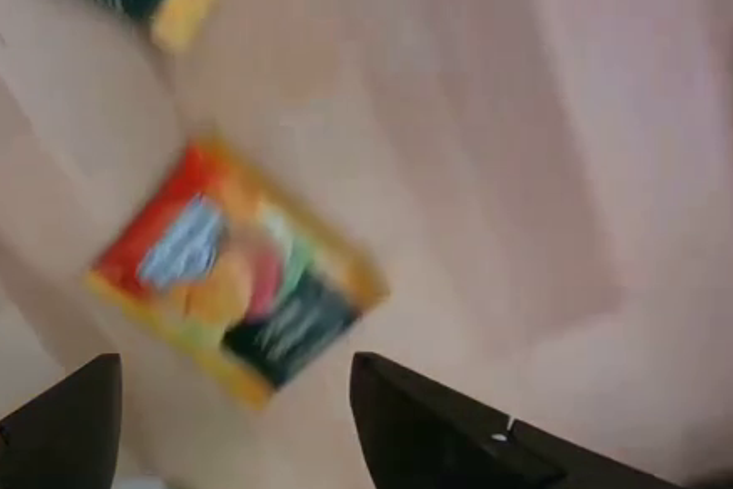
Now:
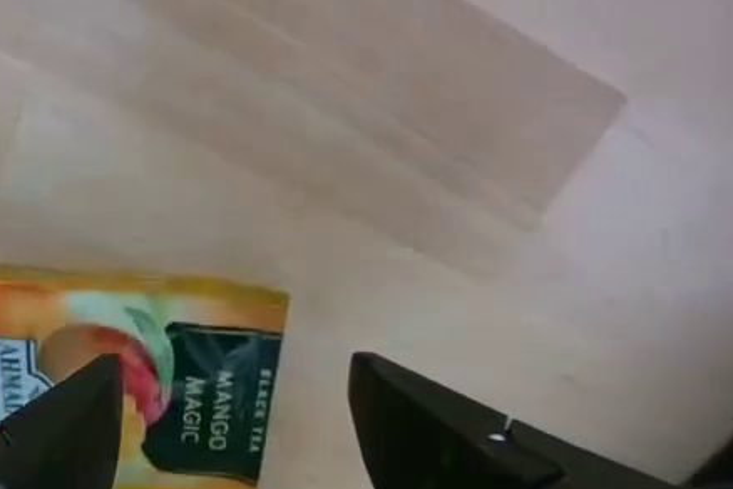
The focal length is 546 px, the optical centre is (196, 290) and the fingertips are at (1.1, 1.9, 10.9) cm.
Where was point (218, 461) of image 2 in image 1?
[265, 362]
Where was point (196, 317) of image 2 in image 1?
[328, 269]
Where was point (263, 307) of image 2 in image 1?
[367, 293]
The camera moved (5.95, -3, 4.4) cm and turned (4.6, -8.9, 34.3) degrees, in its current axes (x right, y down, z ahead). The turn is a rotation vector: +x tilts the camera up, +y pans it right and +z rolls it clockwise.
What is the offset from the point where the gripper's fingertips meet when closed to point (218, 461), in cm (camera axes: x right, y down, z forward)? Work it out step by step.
Same point in image 1: (265, 362)
Lens distortion: small
Without the rotation = (265, 362) rotated by (-4.6, 8.9, -34.3) degrees = (393, 328)
Disparity in x = 393 − 218 = 175 px
Pixels from centre = 393 − 196 = 197 px
Depth = (focal length × move right − pixels from centre × move ahead) / disparity = (546 × 5.95 − 197 × 4.4) / 175 = (3248.7 − 866.8) / 175 = 2381.9 / 175 = 13.6 cm
Right of the camera = (x − centre x) × depth / focal length = (218 − 196) × 13.6 / 546 = 0.5 cm
Down from the camera = (y − centre y) × depth / focal length = (461 − 290) × 13.6 / 546 = 4.3 cm
Offset = (right, down, depth) − fingertips = (0.5, 4.3, 13.6) − (1.1, 1.9, 10.9) = (-0.6, 2.4, 2.7) cm
If I closed now, would that point be between the fingertips? no
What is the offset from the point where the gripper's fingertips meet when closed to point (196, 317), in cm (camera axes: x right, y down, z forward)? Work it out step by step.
Same point in image 1: (328, 269)
Lens distortion: small
Without the rotation = (328, 269) rotated by (-4.6, 8.9, -34.3) degrees = (392, 211)
Disparity in x = 392 − 196 = 196 px
Pixels from centre = 392 − 196 = 196 px
Depth = (focal length × move right − pixels from centre × move ahead) / disparity = (546 × 5.95 − 196 × 4.4) / 196 = (3248.7 − 862.4) / 196 = 2386.3 / 196 = 12.2 cm
Right of the camera = (x − centre x) × depth / focal length = (196 − 196) × 12.2 / 546 = 0.0 cm
Down from the camera = (y − centre y) × depth / focal length = (317 − 290) × 12.2 / 546 = 0.6 cm
Offset = (right, down, depth) − fingertips = (0.0, 0.6, 12.2) − (1.1, 1.9, 10.9) = (-1.1, -1.3, 1.3) cm
If I closed now, would that point be between the fingertips? no
